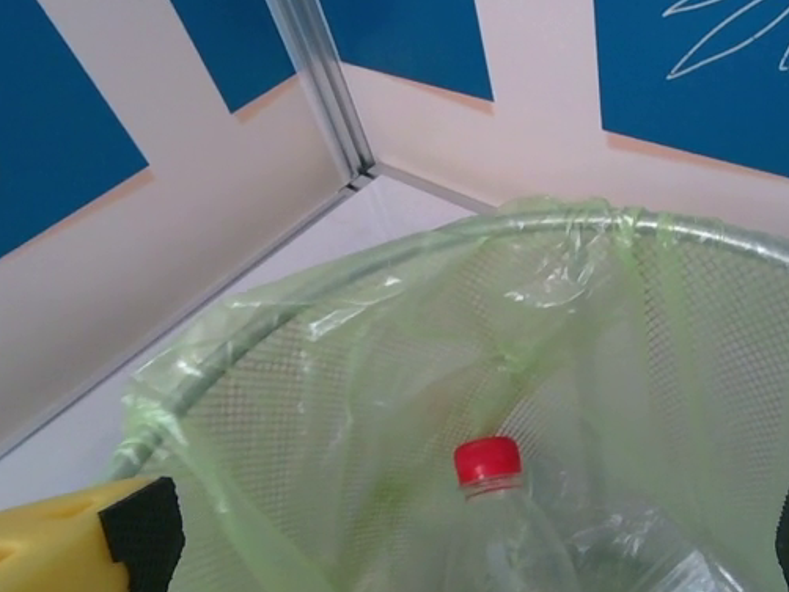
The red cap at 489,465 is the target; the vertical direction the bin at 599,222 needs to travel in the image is down.
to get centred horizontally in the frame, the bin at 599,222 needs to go left.
